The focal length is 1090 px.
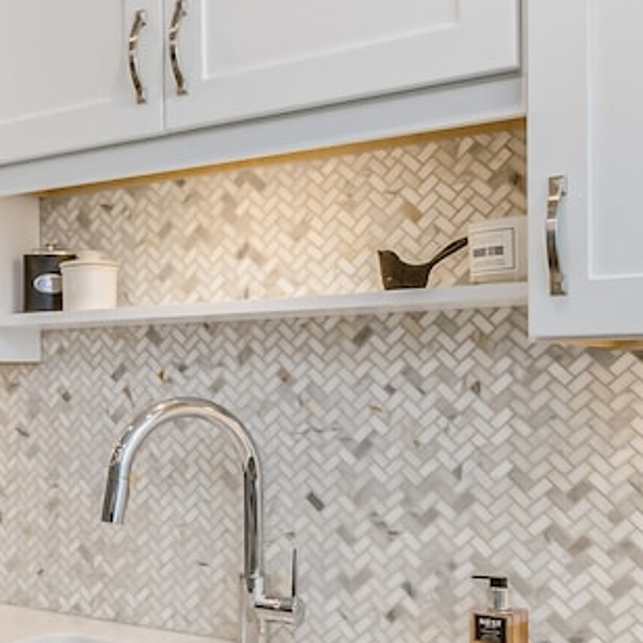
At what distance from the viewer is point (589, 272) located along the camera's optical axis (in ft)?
4.09

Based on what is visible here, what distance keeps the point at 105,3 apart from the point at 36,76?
0.61 feet

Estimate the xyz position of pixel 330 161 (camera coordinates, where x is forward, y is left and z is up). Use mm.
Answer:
(1837, -15, 262)

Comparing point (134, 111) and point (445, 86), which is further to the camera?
point (134, 111)

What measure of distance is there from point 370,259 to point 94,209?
0.67 m

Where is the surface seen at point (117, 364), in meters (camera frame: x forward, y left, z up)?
(2.09, 0.39, -0.08)

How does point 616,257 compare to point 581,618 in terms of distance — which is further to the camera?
point 581,618

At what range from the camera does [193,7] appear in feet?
5.41

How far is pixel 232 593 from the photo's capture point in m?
1.90

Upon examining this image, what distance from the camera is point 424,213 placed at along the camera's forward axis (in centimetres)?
172

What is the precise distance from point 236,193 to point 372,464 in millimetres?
555

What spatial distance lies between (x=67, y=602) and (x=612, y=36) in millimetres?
1476

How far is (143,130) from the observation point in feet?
5.56

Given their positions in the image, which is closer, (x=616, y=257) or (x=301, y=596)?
(x=616, y=257)

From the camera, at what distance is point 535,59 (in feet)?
4.29

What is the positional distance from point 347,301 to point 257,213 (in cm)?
37

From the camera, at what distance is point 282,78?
154 centimetres

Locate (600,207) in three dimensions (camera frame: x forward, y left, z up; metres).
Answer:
(1.25, -0.31, 0.13)

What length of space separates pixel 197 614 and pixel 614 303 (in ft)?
3.45

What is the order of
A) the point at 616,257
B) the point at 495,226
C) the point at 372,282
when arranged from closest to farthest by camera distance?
the point at 616,257 < the point at 495,226 < the point at 372,282

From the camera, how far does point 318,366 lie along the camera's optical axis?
5.96 feet

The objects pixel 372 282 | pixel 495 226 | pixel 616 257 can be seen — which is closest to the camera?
pixel 616 257

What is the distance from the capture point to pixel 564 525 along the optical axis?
1.55m
